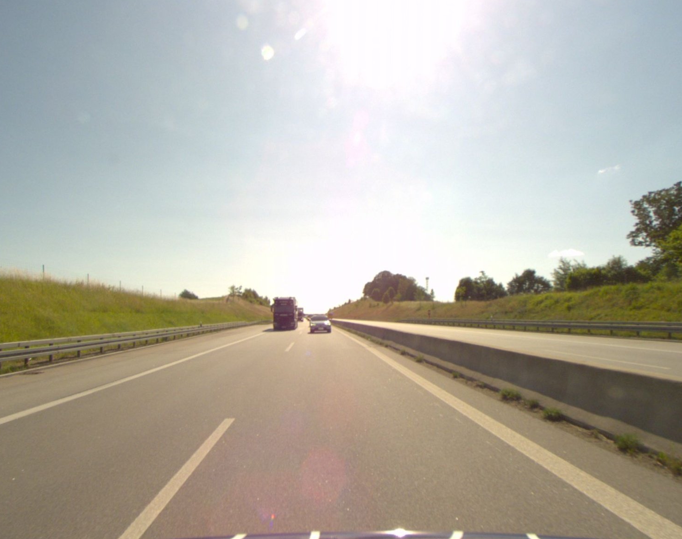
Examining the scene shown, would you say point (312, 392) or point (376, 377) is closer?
point (312, 392)

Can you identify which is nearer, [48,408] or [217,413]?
[217,413]

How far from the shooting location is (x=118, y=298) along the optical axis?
31.5 metres

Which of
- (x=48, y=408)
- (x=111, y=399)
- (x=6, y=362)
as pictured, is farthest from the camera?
(x=6, y=362)

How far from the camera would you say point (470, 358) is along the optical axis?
9.87m

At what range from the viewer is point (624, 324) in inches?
1093

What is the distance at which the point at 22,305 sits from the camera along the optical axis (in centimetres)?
1921

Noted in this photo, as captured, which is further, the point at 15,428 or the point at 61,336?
the point at 61,336

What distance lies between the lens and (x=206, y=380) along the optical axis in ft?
35.0

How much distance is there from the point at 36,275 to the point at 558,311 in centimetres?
3936

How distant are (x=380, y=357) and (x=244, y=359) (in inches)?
204

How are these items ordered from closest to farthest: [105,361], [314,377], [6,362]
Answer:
1. [314,377]
2. [6,362]
3. [105,361]

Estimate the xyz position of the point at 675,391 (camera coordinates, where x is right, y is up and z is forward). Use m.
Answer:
(7.15, -2.67, 9.30)

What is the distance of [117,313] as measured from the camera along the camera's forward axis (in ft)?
94.4

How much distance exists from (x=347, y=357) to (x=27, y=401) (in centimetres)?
1057

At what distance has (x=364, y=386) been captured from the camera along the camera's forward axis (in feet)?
31.9

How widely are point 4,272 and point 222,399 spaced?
20984mm

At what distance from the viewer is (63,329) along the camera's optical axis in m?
19.3

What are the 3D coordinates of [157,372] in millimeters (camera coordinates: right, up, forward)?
(-5855, -3256, 12671)

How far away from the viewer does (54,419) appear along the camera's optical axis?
6.81 meters

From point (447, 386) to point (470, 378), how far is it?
527 mm

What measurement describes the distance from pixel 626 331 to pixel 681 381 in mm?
16077

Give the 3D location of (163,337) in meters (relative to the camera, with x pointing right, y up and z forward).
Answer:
(-11.46, -4.38, 25.88)
